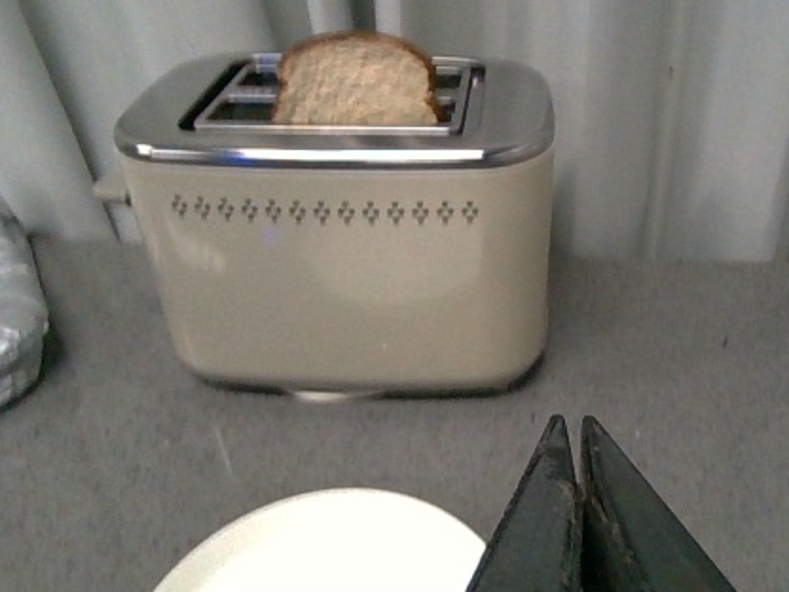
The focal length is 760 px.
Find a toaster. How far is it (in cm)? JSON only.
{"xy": [330, 259], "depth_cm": 42.8}
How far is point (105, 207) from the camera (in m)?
0.67
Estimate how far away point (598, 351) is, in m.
0.54
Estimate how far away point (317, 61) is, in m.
0.43
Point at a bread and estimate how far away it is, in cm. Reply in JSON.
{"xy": [351, 76], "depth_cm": 43.0}
